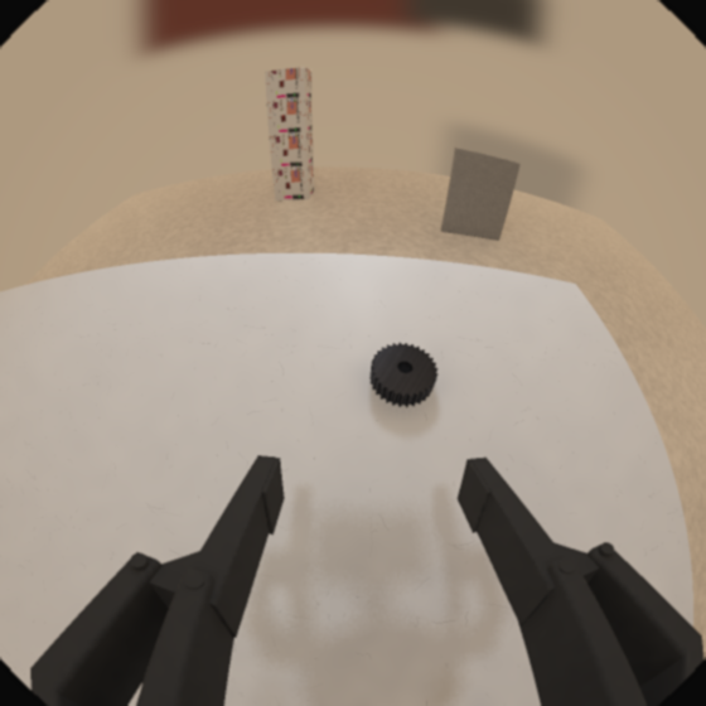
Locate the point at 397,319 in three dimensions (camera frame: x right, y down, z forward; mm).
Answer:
(39, -29, 248)

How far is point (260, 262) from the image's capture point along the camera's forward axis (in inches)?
12.18

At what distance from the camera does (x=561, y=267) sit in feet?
6.546

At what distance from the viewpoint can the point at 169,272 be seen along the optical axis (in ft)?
0.996

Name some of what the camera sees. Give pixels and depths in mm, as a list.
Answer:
- gear [399, 382]: 186 mm

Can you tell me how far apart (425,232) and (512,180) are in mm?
869

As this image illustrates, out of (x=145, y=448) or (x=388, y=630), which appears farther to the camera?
(x=145, y=448)

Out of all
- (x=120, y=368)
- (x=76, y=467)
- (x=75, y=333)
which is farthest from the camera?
(x=75, y=333)

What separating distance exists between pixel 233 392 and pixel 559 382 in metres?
0.261

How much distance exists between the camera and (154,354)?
0.705 feet

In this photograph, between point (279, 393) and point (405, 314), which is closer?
point (279, 393)

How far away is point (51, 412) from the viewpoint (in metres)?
0.163

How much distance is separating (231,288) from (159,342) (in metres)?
0.093

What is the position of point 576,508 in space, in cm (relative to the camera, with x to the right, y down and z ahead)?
(15.0, 10.4, 13.3)

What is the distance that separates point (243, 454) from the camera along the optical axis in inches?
6.44

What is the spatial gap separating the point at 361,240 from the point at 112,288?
1931mm

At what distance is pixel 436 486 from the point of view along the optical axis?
15.3 centimetres

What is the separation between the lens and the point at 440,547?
0.421ft
